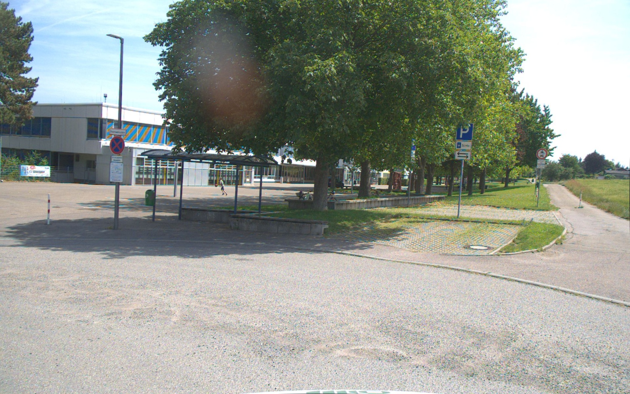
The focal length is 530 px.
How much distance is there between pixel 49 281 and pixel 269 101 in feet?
26.3

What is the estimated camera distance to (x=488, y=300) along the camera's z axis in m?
7.57

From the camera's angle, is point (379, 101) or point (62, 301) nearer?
point (62, 301)

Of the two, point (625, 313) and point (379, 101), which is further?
point (379, 101)

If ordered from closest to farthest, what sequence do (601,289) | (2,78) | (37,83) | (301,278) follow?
(601,289) → (301,278) → (2,78) → (37,83)

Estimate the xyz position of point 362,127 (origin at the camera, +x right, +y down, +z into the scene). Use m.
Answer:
(1.34, -2.02, 16.85)

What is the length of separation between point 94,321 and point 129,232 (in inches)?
449

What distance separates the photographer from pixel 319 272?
10.00 metres

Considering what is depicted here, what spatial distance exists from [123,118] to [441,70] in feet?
165

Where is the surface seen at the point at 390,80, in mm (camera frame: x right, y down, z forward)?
(1870, -2865, 14071)

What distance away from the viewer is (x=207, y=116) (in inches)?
644

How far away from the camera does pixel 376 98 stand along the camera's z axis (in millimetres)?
16862

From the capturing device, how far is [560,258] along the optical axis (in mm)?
12352

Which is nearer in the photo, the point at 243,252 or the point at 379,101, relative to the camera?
the point at 243,252

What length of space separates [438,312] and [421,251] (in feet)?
22.6

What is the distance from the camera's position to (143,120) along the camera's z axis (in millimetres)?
59994

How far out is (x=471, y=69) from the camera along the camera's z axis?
14.1 m

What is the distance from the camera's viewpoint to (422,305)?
23.7 ft

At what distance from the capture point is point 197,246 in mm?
14320

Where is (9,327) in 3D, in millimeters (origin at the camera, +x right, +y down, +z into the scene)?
(-3553, 1453, 6063)

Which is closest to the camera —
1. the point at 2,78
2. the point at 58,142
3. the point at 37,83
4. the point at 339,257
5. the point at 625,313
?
the point at 625,313

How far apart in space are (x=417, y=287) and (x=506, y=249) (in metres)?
5.84

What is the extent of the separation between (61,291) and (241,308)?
312 centimetres
